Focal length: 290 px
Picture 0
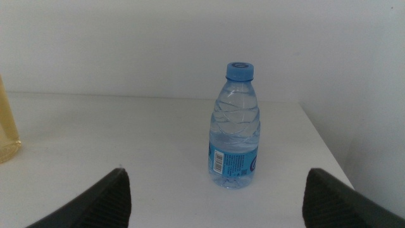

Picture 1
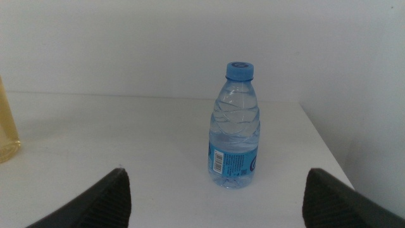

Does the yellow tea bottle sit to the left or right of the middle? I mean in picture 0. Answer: Left.
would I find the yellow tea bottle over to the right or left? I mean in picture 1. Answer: Left.
